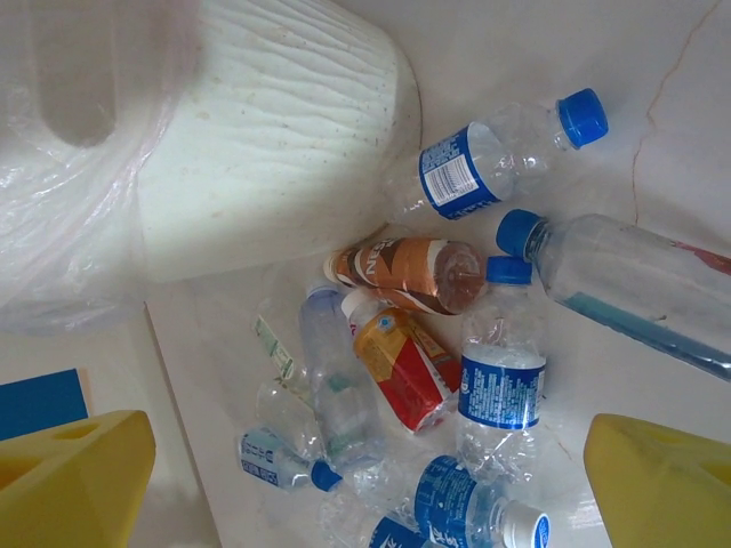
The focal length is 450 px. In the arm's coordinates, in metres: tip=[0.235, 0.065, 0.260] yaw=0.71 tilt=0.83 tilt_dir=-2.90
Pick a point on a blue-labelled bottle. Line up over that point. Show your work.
Blue-labelled bottle: pixel (656, 288)
Going straight down, the gripper lands at: (636, 303)
Error right in the image ≈ 0.008 m
Error up in the image ≈ 0.009 m
Image right, in the arm's axes = (cos(yaw), sin(yaw)) = (cos(0.71), sin(0.71)) = (0.758, 0.652)
Image up, in the arm's axes = (-sin(yaw), cos(yaw)) = (-0.652, 0.758)
Move = error right * image right + error up * image up = 0.008 * (0.758, 0.652) + 0.009 * (-0.652, 0.758) = (0.000, 0.012) m
Goal = tip + move = (0.235, 0.065) + (0.000, 0.012) = (0.235, 0.077) m
Length of the move = sqrt(0.000^2 + 0.012^2) = 0.012 m
Lined up already (within 0.02 m)? 0.012 < 0.02, so yes
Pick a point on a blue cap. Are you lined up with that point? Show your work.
Blue cap: pixel (583, 117)
Going straight down, the gripper lands at: (636, 303)
Error right in the image ≈ -0.034 m
Error up in the image ≈ 0.102 m
Image right, in the arm's axes = (cos(yaw), sin(yaw)) = (cos(0.71), sin(0.71)) = (0.758, 0.652)
Image up, in the arm's axes = (-sin(yaw), cos(yaw)) = (-0.652, 0.758)
Move = error right * image right + error up * image up = -0.034 * (0.758, 0.652) + 0.102 * (-0.652, 0.758) = (-0.092, 0.055) m
Goal = tip + move = (0.235, 0.065) + (-0.092, 0.055) = (0.143, 0.120) m
Length of the move = sqrt((-0.092)^2 + 0.055^2) = 0.107 m
Lined up (within 0.02 m)? 0.107 >= 0.02, so no
